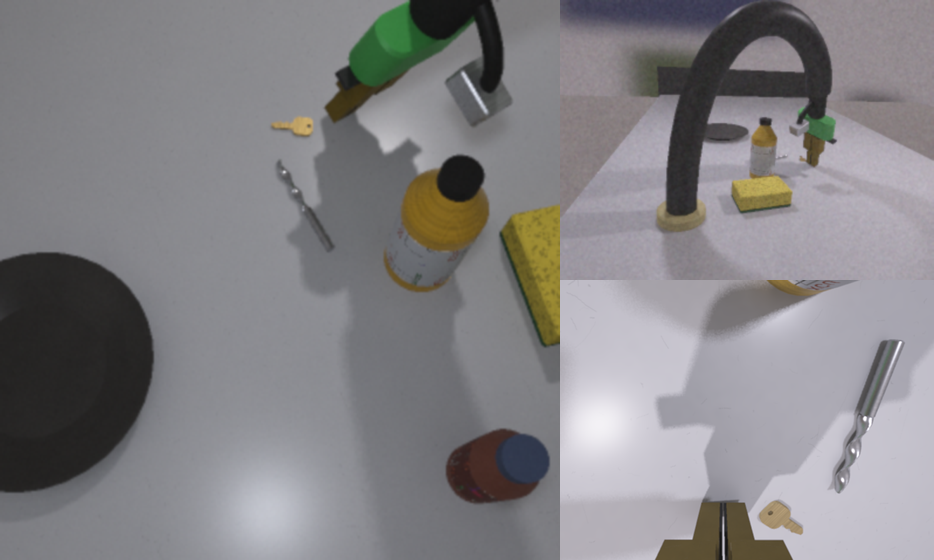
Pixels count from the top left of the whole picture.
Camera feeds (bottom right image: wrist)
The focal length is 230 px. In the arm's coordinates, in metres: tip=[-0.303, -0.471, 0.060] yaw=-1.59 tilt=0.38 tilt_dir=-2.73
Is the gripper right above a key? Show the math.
Key: at (779, 517)
Spot straight below the gripper: (721, 509)
Gap right in the picture ≈ 0.041 m
Gap up in the picture ≈ -0.010 m
Picture right, in the arm's axes = (cos(yaw), sin(yaw)) = (cos(-1.59), sin(-1.59)) = (-0.019, -1.000)
Picture up, in the arm's axes = (-sin(yaw), cos(yaw)) = (1.000, -0.019)
Move = gap right * picture right + gap up * picture up = 0.041 * (-0.019, -1.000) + (-0.010) * (1.000, -0.019) = (-0.011, -0.041) m
Goal = tip + move = (-0.303, -0.471) + (-0.011, -0.041) = (-0.314, -0.512) m
Length of the move = sqrt((-0.011)^2 + (-0.041)^2) = 0.042 m
Lined up (within 0.02 m)? 0.042 >= 0.02, so no
